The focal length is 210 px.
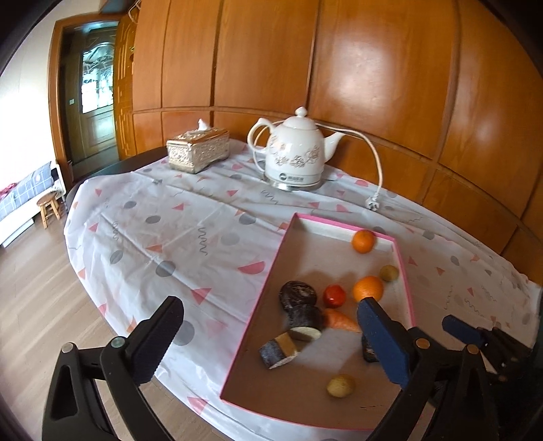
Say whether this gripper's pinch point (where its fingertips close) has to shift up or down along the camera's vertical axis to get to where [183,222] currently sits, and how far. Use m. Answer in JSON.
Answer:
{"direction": "up", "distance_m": 0.059}

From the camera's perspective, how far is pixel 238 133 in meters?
0.684

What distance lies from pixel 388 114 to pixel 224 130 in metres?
0.478

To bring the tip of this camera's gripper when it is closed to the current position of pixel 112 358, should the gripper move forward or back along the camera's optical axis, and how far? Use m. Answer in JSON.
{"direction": "back", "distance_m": 0.080}

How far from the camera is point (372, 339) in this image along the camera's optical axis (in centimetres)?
8.6

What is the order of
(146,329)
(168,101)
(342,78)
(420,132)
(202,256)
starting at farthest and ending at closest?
1. (168,101)
2. (342,78)
3. (420,132)
4. (202,256)
5. (146,329)

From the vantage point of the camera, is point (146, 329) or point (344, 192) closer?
point (146, 329)

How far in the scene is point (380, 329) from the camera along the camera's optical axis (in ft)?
0.258

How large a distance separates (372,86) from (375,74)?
1.50 inches

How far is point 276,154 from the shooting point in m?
0.454

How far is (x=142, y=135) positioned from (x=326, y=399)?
141.1cm

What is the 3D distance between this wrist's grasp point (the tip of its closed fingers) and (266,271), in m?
0.152

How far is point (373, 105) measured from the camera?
0.415 meters

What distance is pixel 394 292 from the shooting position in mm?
260

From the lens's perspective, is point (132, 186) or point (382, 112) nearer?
point (382, 112)

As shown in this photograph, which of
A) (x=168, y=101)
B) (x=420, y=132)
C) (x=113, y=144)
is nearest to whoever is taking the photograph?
(x=420, y=132)

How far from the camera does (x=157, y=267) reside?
0.264 metres

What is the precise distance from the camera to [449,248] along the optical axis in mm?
352

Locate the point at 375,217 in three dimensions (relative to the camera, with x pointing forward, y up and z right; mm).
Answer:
(397, 40, 220)

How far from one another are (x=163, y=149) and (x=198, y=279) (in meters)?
0.698

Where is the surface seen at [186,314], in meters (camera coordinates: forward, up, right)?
(0.216, -0.090, -0.096)

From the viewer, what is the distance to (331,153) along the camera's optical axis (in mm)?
466

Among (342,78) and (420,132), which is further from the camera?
(342,78)

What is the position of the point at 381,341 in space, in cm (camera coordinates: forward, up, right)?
(7.5, -4.8, 5.0)

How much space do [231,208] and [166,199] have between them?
161 mm

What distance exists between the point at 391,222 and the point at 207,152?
50.5 centimetres

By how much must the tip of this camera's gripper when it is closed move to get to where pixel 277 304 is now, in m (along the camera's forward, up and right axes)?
(0.108, -0.045, 0.010)
